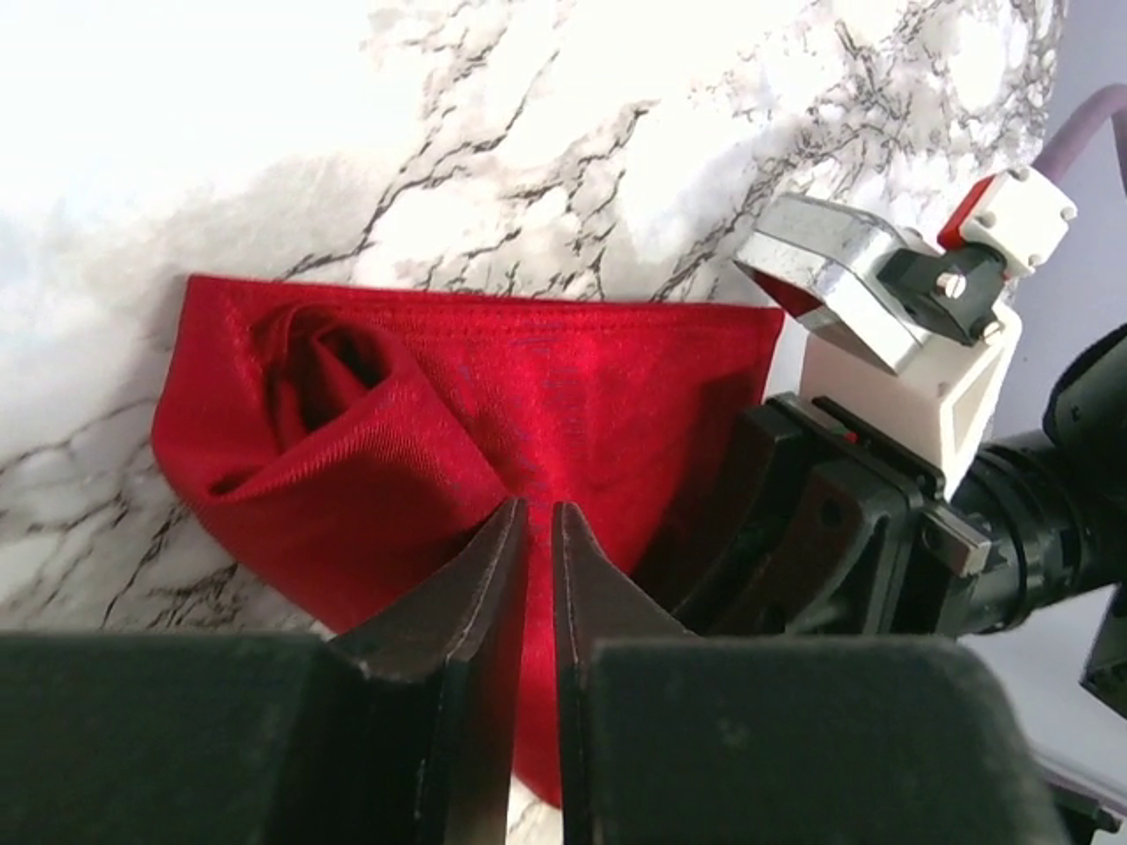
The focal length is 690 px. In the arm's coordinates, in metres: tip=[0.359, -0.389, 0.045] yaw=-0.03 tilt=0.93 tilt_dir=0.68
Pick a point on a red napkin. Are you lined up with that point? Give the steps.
Red napkin: at (342, 430)
Spot straight below the gripper: (467, 485)
Offset right in the image ≈ -0.039 m
Offset up in the image ≈ 0.028 m
Image right, in the arm's axes = (cos(yaw), sin(yaw)) = (cos(-0.03), sin(-0.03)) = (1.000, -0.030)
Image up, in the arm's axes = (-sin(yaw), cos(yaw)) = (0.030, 1.000)
Move = offset right × image right + offset up × image up = -0.039 × (1.000, -0.030) + 0.028 × (0.030, 1.000) = (-0.038, 0.029) m
Goal = tip + move = (0.359, -0.389) + (-0.038, 0.029) = (0.321, -0.360) m
Length of the move = √((-0.038)² + 0.029²) = 0.048 m
Lined up (within 0.02 m)? 0.048 ≥ 0.02, so no
